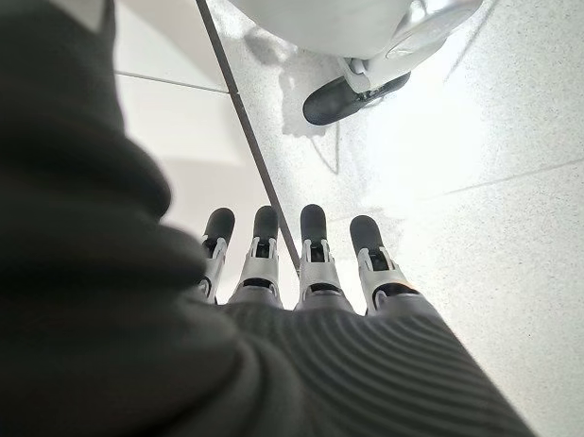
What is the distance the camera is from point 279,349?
0.06m

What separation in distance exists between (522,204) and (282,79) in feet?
1.59

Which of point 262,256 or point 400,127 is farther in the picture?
point 400,127

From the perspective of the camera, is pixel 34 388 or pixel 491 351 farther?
pixel 491 351

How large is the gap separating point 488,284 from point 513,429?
631 mm

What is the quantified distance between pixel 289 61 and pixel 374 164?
25.2cm

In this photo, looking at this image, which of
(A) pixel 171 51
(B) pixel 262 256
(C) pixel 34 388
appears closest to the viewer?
(C) pixel 34 388

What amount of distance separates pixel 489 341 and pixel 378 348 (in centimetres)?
69.8

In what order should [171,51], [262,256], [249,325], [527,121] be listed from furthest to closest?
[527,121], [171,51], [262,256], [249,325]

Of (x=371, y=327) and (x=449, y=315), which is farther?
(x=449, y=315)

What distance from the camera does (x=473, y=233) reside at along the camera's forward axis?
0.56m

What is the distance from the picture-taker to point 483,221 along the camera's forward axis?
549 millimetres

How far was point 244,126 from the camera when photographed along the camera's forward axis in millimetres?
530

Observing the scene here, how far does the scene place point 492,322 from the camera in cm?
59.2

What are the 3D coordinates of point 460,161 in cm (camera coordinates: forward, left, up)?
(53.0, -29.8, 10.0)

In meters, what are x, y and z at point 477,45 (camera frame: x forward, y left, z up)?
(0.474, -0.294, 0.275)

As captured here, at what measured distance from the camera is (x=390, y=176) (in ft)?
1.84

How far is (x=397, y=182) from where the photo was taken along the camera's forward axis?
562 millimetres

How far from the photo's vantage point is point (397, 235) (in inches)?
23.21

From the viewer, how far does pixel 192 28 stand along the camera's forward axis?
1.380ft

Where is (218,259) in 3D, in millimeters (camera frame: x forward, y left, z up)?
(104, 28, -16)

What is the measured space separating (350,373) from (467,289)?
0.64 m

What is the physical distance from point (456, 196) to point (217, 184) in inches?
17.19
